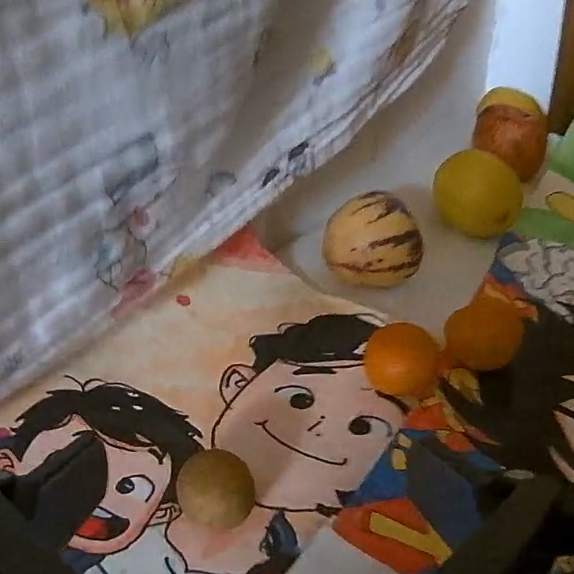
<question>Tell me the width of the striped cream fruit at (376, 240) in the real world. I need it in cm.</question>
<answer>I'd estimate 5.3 cm.</answer>
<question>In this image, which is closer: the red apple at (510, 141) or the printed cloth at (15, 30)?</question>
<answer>The printed cloth is closest.</answer>
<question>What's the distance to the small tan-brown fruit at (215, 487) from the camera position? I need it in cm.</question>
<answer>That's 19.0 cm.</answer>
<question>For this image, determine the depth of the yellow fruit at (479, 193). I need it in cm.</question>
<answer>Maybe 34.5 cm.</answer>
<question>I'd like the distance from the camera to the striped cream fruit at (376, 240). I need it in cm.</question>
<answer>That's 29.3 cm.</answer>
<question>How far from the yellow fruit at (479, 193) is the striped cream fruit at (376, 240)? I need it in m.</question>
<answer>Somewhere around 0.101 m.</answer>
